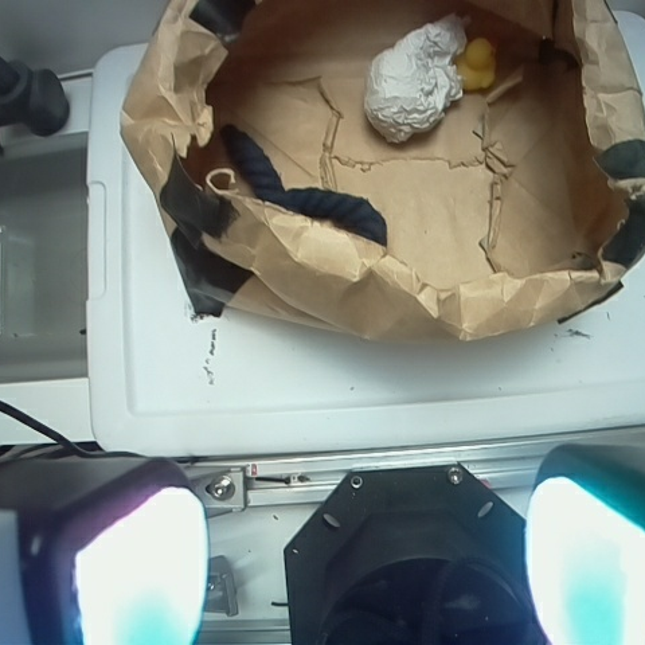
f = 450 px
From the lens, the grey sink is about 12.9 inches away.
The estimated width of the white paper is 2.0 inches.
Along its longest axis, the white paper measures 3.0 inches.
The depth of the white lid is 11.1 inches.
